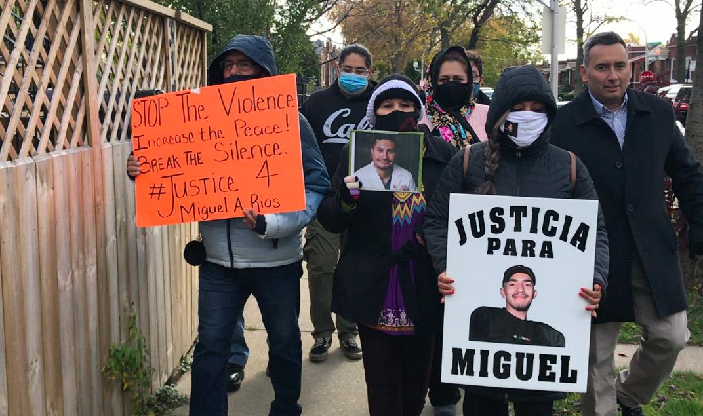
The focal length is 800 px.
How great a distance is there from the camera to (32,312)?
303 cm

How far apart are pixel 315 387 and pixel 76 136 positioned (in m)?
2.18

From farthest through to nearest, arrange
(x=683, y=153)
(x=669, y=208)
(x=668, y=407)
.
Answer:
(x=669, y=208) > (x=668, y=407) > (x=683, y=153)

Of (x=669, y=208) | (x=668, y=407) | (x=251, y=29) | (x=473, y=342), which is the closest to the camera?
(x=473, y=342)

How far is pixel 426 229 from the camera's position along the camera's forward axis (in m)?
3.25

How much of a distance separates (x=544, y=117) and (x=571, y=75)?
58.9m

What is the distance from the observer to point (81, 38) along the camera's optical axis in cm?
361

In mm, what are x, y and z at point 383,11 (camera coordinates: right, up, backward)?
(883, 5348, -21832)

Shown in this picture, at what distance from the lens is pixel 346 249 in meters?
3.63

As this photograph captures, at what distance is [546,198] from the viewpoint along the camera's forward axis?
3013 millimetres

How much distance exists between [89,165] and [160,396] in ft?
5.29

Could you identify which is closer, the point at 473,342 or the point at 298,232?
the point at 473,342

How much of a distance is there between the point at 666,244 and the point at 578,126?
66 centimetres

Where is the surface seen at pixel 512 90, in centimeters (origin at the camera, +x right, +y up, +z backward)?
(62, 46, -309)

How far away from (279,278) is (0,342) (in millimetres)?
1349

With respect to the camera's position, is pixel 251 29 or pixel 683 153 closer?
pixel 683 153

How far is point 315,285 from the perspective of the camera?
537 cm

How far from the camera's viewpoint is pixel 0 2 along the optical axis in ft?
9.23

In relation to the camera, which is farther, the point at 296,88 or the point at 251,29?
the point at 251,29

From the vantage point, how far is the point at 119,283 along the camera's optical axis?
13.0 feet

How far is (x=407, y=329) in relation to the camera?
3.45m

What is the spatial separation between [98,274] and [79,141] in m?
0.61

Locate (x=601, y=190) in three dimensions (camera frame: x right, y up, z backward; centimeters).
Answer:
(114, 8, -364)
